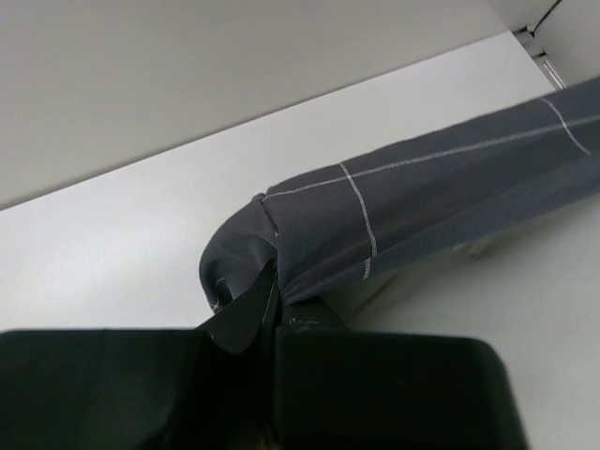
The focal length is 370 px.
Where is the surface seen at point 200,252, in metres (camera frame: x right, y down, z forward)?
(-0.127, 0.031, 0.469)

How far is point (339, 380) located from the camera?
0.031 metres

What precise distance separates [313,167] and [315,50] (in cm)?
15.0

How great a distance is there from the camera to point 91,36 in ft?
1.011

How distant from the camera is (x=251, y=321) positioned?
0.084 metres

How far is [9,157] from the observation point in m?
0.389

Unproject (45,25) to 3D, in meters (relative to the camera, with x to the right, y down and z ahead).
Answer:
(-0.198, -0.158, 0.284)

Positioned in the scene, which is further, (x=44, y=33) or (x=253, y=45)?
(x=253, y=45)

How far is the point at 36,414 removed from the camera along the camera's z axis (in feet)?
0.096

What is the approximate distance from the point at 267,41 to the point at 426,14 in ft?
0.776

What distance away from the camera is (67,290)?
17.31 inches

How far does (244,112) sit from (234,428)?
49.3 centimetres

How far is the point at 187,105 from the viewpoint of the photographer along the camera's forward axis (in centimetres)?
44.1

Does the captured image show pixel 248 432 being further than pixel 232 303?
No

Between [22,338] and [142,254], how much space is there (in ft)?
1.516

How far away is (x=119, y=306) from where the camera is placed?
440mm

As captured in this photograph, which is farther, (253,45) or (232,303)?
(253,45)

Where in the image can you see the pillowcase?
(309, 233)
